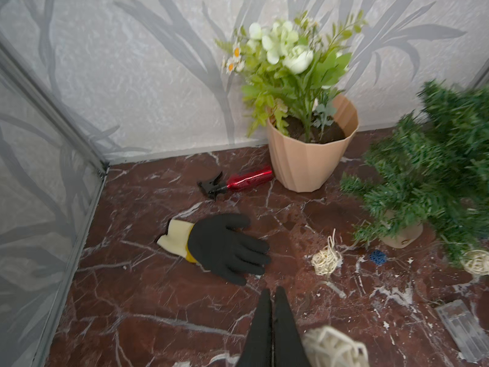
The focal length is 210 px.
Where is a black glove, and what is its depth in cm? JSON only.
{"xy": [228, 246], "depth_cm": 42.7}
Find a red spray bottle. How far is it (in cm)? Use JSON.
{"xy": [246, 183], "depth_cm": 51.7}
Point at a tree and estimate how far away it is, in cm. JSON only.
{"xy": [472, 178], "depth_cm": 26.4}
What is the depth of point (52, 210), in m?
0.46
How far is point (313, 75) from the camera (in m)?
0.35
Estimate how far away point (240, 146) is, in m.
0.64
